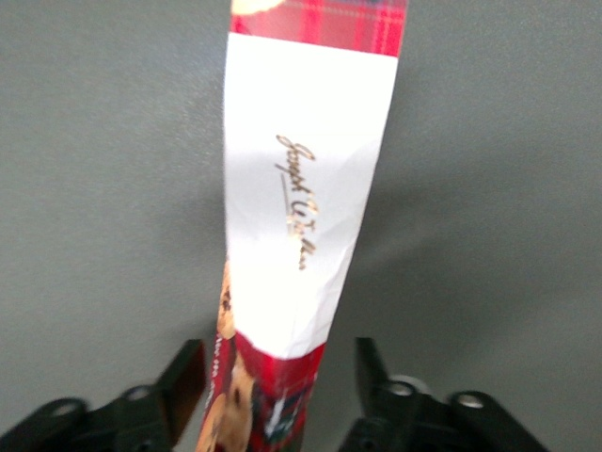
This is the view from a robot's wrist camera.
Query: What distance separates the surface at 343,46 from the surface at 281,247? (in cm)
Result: Best guess: 5.0 cm.
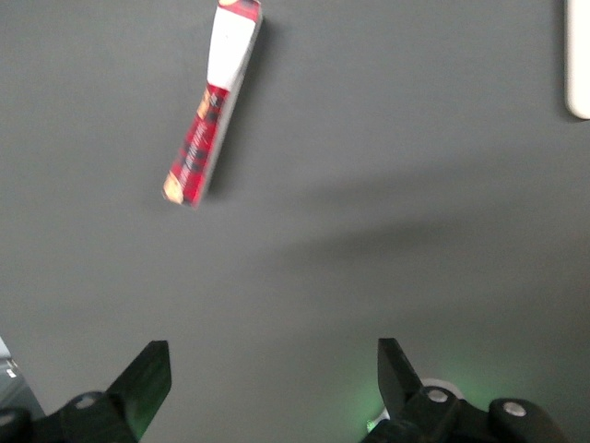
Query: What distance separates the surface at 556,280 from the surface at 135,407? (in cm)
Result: Best guess: 63.2 cm.
